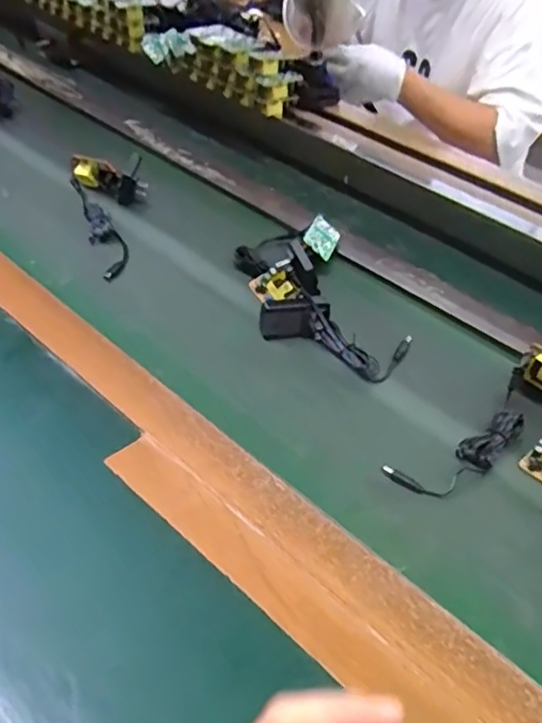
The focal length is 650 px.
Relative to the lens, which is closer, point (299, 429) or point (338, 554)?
point (338, 554)

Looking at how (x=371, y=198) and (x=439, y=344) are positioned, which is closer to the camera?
(x=439, y=344)

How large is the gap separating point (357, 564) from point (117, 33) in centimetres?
105.2

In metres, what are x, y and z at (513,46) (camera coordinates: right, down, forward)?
(0.421, -0.543, 1.139)

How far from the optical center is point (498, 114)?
3.788ft

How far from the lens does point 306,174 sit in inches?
38.41

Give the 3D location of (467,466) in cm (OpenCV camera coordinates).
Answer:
(16.6, 8.9, 53.1)

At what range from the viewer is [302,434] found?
569mm

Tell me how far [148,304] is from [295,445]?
0.742 feet

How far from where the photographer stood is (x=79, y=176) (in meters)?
0.86

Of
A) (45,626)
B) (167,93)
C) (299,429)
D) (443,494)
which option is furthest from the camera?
(167,93)

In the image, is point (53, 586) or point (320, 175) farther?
point (320, 175)

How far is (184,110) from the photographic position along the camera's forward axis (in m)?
1.08

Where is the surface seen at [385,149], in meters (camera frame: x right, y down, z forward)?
(0.175, -0.321, 1.003)

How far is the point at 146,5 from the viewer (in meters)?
1.13

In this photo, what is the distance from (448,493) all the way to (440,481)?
0.01m

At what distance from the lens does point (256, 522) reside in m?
0.48

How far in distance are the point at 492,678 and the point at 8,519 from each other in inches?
13.89

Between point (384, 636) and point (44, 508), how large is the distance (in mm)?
264

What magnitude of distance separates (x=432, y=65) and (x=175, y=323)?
3.060ft

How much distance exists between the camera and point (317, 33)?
42.52 inches

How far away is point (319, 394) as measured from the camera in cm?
59.3

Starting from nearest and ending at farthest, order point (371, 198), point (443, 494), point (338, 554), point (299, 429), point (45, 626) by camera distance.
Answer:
point (45, 626)
point (338, 554)
point (443, 494)
point (299, 429)
point (371, 198)
